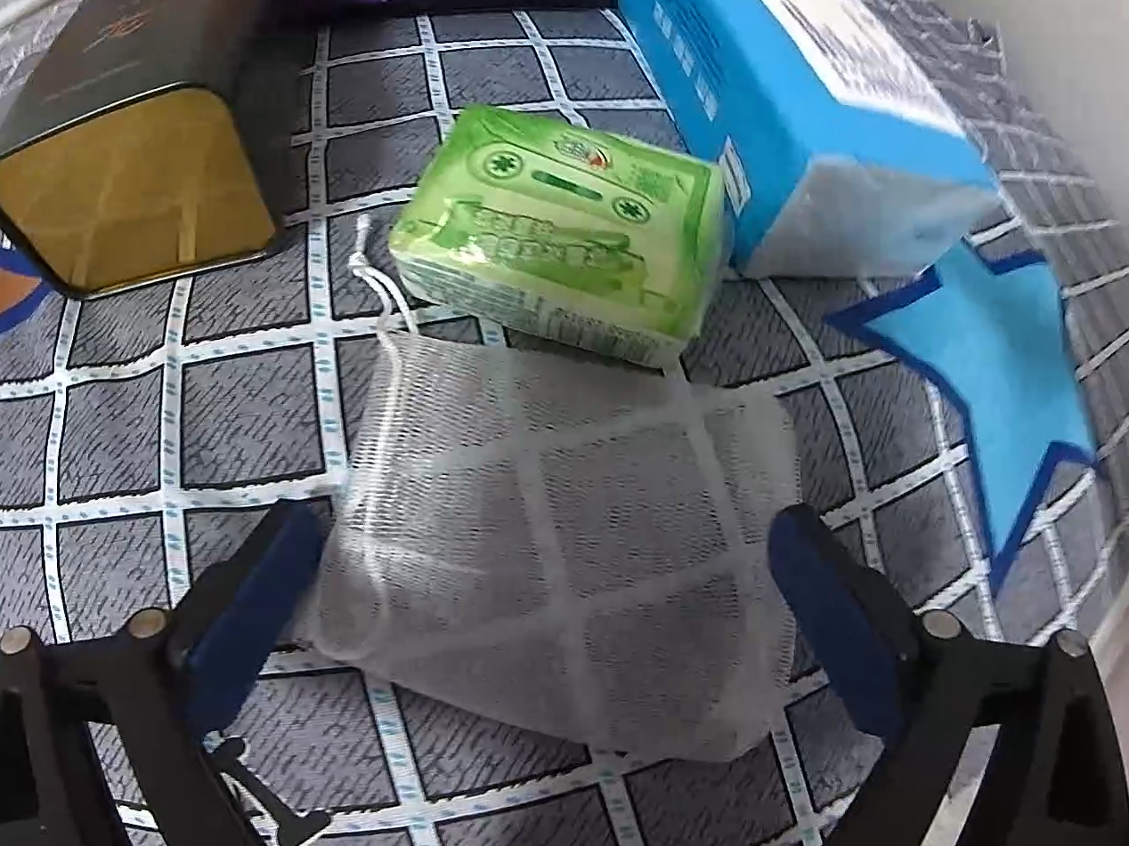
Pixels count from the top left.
Q1. Compared with the big blue tissue pack at (852, 170), which side is the green tissue pack at (585, 238) on in the image, left or right?
A1. left

Q2. Looking at the gripper camera image, is the green tissue pack at (585, 238) wider than 3 centimeters?
A2. yep

